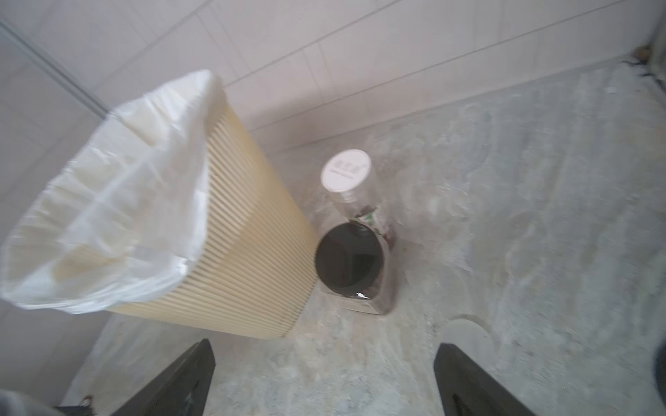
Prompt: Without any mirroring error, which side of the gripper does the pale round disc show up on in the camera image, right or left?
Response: right

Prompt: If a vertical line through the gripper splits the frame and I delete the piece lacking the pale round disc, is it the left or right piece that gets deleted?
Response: left

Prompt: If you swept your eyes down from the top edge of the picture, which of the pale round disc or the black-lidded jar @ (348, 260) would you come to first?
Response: the black-lidded jar

